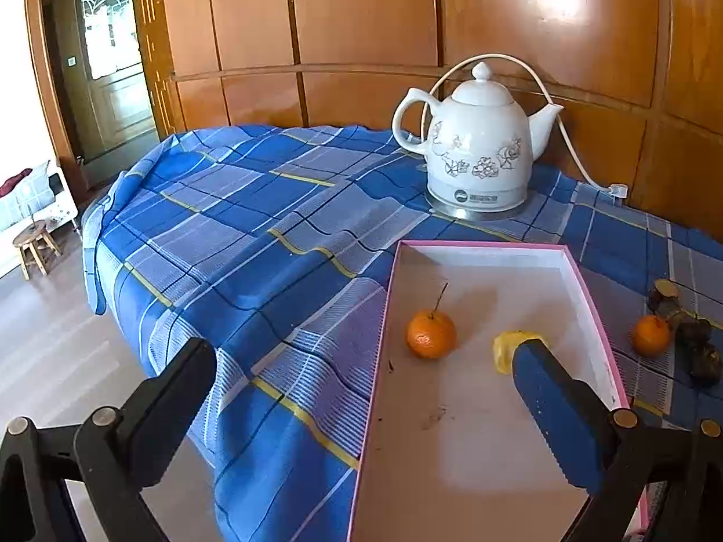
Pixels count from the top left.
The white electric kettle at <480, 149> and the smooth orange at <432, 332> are 10 inches apart.
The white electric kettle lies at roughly 16 inches from the camera.
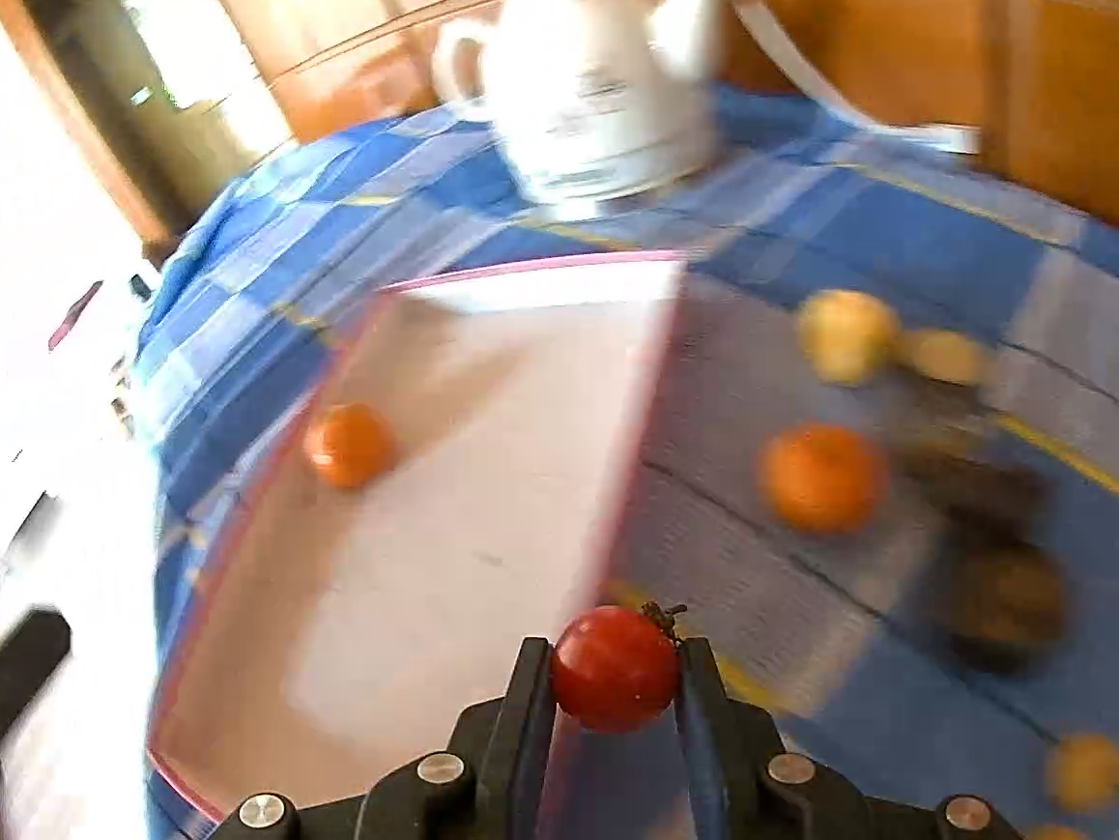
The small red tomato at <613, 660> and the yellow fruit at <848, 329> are 7 inches apart.
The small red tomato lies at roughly 4 inches from the camera.
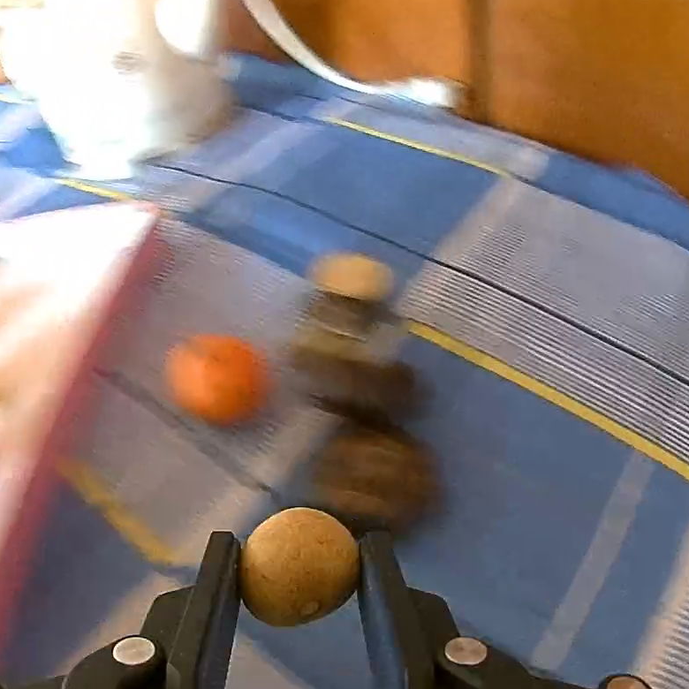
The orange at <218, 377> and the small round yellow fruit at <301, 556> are 5 inches apart.
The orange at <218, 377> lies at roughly 9 inches from the camera.
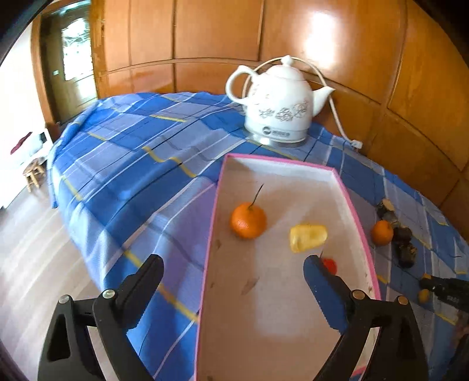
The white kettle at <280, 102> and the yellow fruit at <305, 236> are 10 inches apart.
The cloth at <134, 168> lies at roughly 11 inches from the camera.
